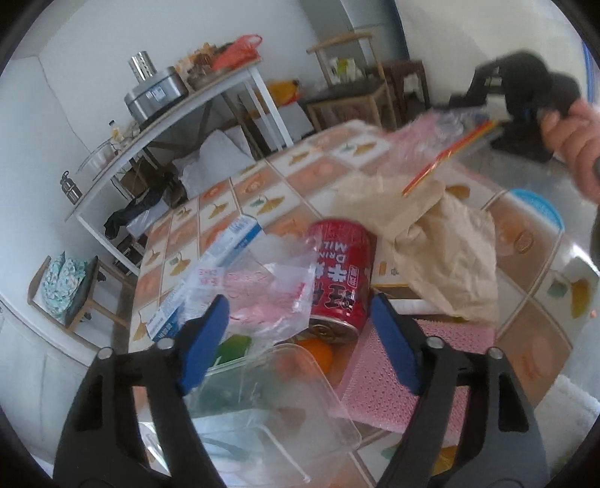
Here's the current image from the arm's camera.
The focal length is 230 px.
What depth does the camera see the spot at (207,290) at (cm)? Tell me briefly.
From the viewpoint of this photo, the spot at (207,290) is 15.8 cm away.

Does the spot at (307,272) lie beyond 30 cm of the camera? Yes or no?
No

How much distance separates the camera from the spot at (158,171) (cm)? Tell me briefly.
The estimated depth of the spot at (158,171) from the camera is 173.0 cm.

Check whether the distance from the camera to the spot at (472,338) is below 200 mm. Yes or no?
Yes

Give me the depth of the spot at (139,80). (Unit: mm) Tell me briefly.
Measured from the camera, the spot at (139,80) is 635 mm away.

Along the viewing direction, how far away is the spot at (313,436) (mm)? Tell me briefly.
The distance between the lens and the spot at (313,436) is 130 mm.

